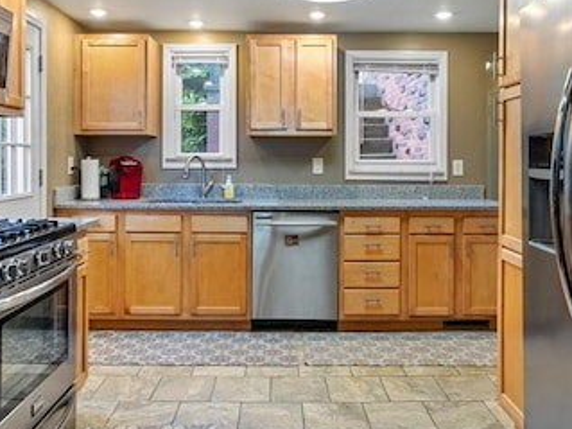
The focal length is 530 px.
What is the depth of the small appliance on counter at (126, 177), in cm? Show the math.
Endpoints: (126, 155), (126, 199)
Actual size ≈ 35.6 cm
Apparent size = 199 - 155 = 44 px
Distance from the camera = focal length * actual size / apparent size = 530 * 35.6 / 44 = 428.8 cm
